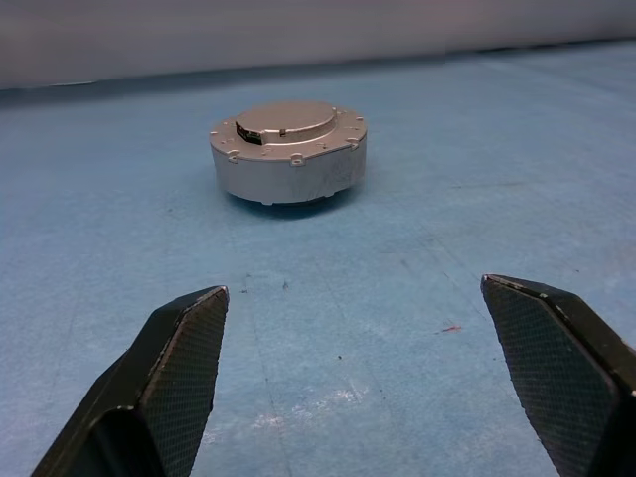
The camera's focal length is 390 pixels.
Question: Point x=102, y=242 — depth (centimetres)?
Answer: around 21.7 cm

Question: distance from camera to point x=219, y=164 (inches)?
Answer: around 9.3 in

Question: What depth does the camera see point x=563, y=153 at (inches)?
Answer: around 11.5 in

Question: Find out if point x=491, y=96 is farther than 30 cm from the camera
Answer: yep

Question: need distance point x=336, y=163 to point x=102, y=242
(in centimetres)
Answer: around 13.9 cm

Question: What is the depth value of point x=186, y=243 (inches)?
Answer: around 8.5 in

